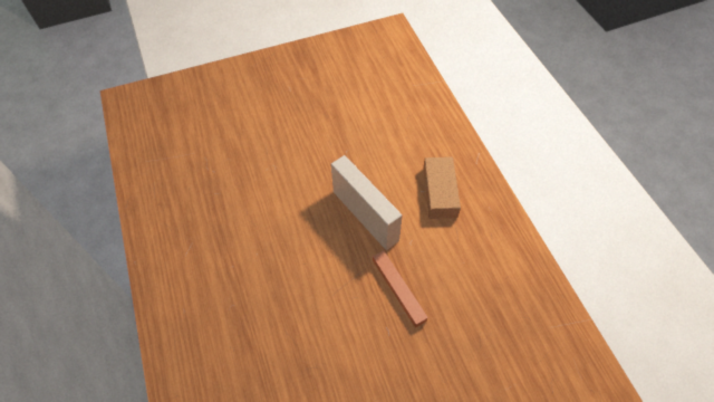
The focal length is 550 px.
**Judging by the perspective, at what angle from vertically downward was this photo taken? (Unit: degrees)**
About 32°.

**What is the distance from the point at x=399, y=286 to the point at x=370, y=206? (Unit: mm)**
About 87 mm.

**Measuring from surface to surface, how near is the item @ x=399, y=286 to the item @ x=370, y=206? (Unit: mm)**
About 6 mm.

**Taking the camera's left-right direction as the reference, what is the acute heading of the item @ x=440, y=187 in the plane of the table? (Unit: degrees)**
About 88°.

